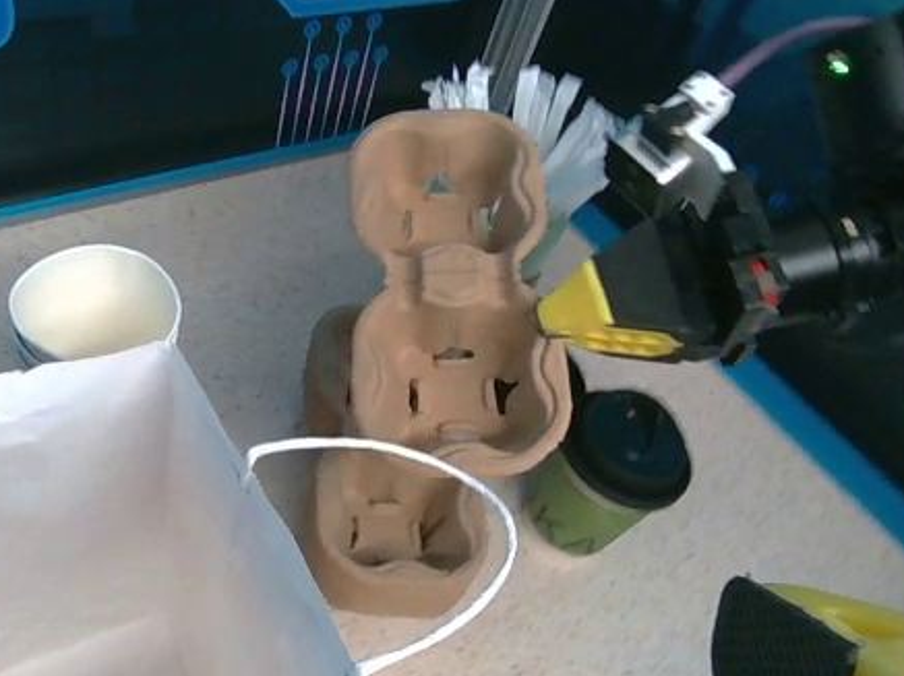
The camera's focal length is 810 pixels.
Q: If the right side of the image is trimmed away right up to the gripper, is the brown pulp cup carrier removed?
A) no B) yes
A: B) yes
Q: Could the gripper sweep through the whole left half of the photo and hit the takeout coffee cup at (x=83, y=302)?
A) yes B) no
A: A) yes
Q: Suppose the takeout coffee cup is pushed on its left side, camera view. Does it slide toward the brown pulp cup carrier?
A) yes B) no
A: A) yes
